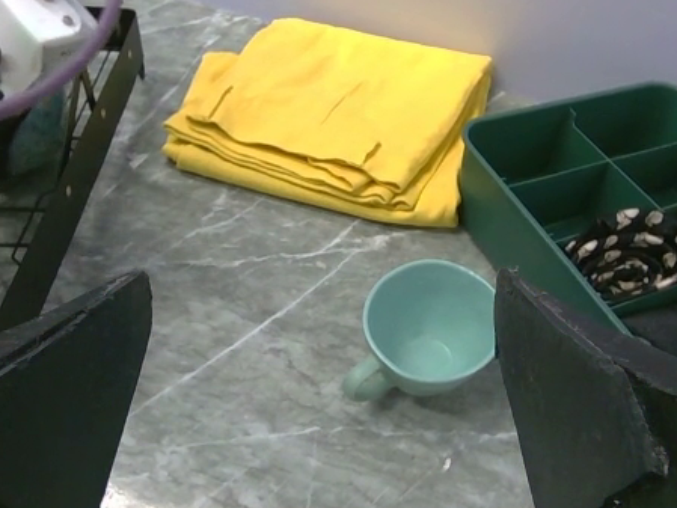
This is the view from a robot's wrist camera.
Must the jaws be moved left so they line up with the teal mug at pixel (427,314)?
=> No.
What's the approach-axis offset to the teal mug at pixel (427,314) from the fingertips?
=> About 13.1 centimetres.
